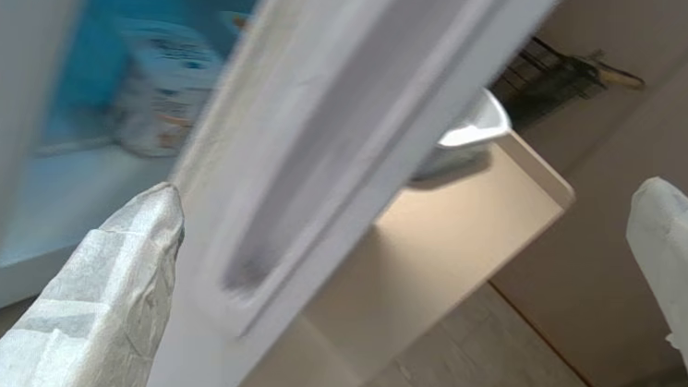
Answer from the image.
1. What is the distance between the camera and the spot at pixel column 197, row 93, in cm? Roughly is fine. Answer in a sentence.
The z-distance from the camera to the spot at pixel column 197, row 93 is 39 cm.
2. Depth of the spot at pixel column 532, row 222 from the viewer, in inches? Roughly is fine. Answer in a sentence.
The depth of the spot at pixel column 532, row 222 is 31 in.
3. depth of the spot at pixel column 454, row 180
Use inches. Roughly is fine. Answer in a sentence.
The distance from the camera to the spot at pixel column 454, row 180 is 30 in.
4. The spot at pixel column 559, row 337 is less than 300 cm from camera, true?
yes
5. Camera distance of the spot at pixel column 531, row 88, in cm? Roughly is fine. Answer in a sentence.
The camera sees the spot at pixel column 531, row 88 at a depth of 182 cm.
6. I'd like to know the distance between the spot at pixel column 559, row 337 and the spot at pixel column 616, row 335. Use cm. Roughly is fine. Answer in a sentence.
Between the spot at pixel column 559, row 337 and the spot at pixel column 616, row 335, the distance is 20 cm.
